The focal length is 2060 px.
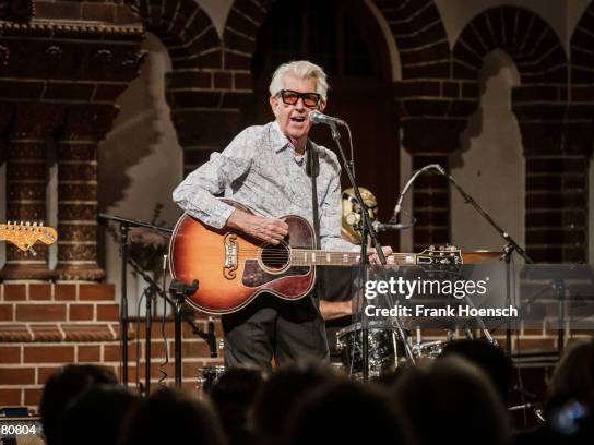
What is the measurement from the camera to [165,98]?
1600 cm

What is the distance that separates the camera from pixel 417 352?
1248 cm

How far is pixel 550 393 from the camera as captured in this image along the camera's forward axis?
20.4 ft

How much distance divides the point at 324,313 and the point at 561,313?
1.76m

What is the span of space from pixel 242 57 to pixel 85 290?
2666 millimetres

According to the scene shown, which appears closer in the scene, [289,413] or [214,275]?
[289,413]

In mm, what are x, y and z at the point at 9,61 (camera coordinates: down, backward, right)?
(-1092, -13948, -1952)

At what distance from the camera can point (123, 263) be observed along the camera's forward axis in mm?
11791

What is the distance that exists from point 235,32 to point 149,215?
1568 millimetres

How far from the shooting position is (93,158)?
1454cm

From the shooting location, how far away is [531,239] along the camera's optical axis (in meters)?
17.2

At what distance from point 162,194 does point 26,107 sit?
1.96 meters

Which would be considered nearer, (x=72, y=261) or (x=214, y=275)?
(x=214, y=275)

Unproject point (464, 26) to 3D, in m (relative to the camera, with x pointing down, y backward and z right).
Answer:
(-1.61, -16.90, 1.38)

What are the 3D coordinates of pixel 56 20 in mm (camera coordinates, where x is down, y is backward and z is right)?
(-1368, -13894, -1627)

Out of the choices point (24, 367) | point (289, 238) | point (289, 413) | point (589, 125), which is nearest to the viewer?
point (289, 413)

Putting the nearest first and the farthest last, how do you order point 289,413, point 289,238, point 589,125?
point 289,413 → point 289,238 → point 589,125

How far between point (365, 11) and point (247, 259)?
7.65 meters

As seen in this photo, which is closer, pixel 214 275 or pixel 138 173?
pixel 214 275

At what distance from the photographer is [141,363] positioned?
1438 centimetres

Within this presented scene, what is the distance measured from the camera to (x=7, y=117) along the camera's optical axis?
14.2 m

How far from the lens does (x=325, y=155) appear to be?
1008 centimetres

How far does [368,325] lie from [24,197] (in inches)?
155
